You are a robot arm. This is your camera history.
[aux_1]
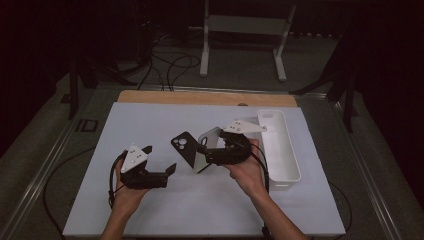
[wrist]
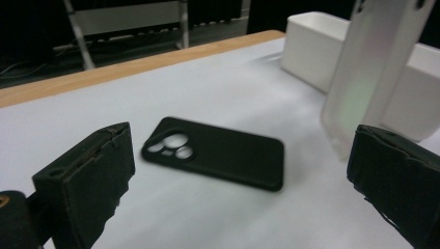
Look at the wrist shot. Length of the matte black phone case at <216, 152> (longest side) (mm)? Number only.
160
